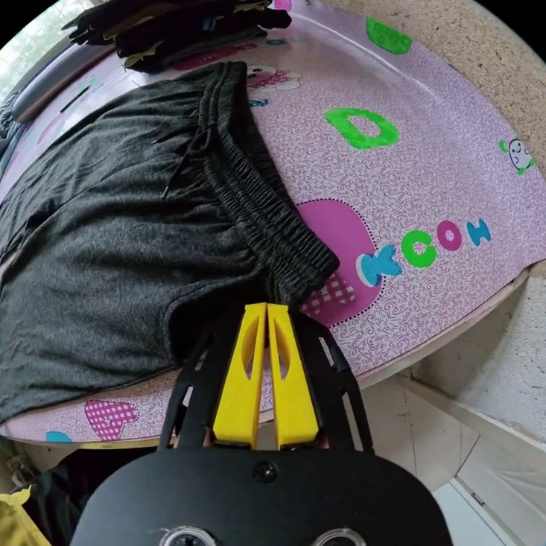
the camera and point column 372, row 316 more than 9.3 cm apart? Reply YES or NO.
YES.

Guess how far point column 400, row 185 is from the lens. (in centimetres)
21.2 cm.

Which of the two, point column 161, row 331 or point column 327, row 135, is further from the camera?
Point column 327, row 135.

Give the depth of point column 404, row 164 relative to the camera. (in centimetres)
22.0 cm.

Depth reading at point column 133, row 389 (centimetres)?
17.7 cm.

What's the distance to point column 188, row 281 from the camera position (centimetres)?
17.7 cm.

